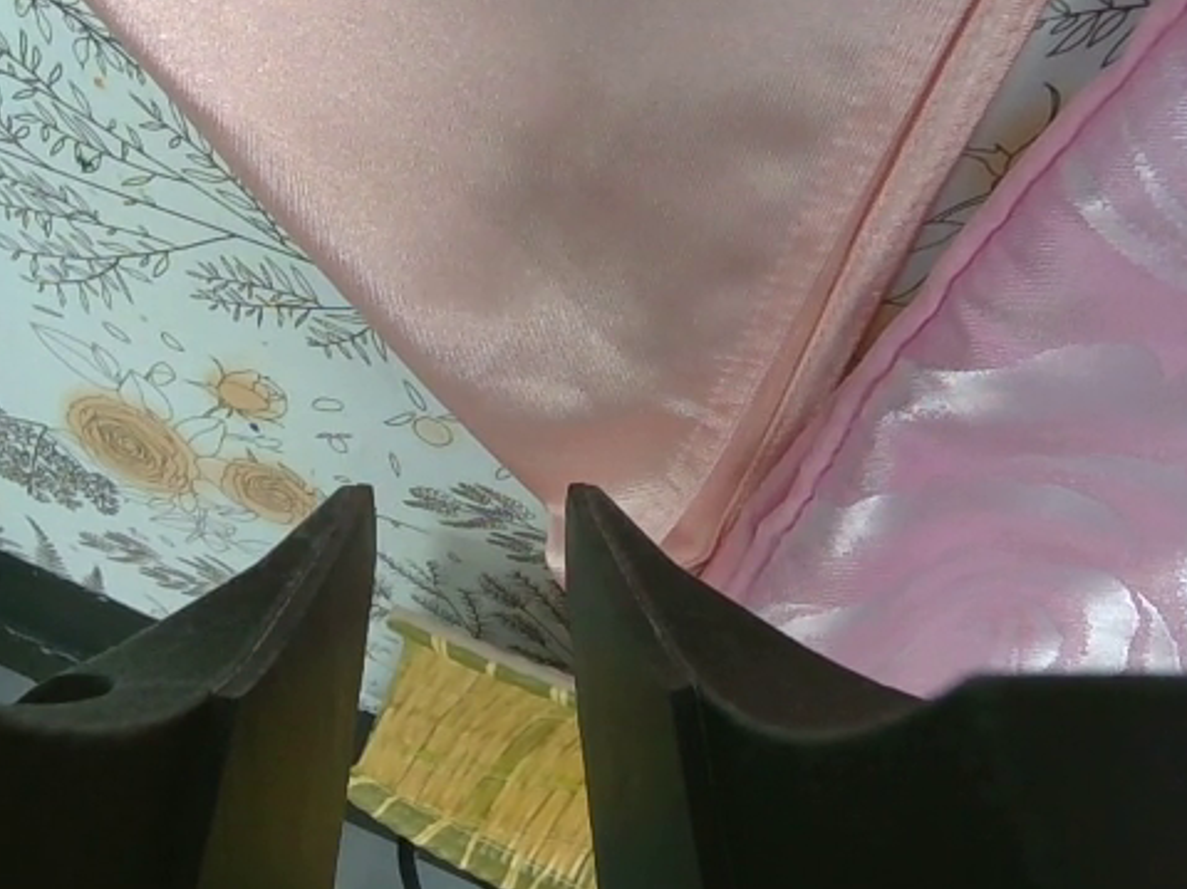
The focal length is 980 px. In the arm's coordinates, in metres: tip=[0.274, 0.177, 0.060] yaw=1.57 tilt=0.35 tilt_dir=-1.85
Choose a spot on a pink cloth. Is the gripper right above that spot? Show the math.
Pink cloth: at (1029, 491)
Where the gripper would land: (551, 320)
Error right in the image ~ 0.084 m
Error up in the image ~ -0.004 m
Image right, in the arm's axes = (cos(yaw), sin(yaw)) = (cos(1.57), sin(1.57)) = (0.001, 1.000)
Image up, in the arm's axes = (-sin(yaw), cos(yaw)) = (-1.000, 0.001)
Move = error right * image right + error up * image up = 0.084 * (0.001, 1.000) + (-0.004) * (-1.000, 0.001) = (0.004, 0.084) m
Target = tip + move = (0.274, 0.177) + (0.004, 0.084) = (0.278, 0.261) m
Length of the move = sqrt(0.004**2 + 0.084**2) = 0.084 m
Lined up (within 0.02 m)? 0.084 >= 0.02, so no
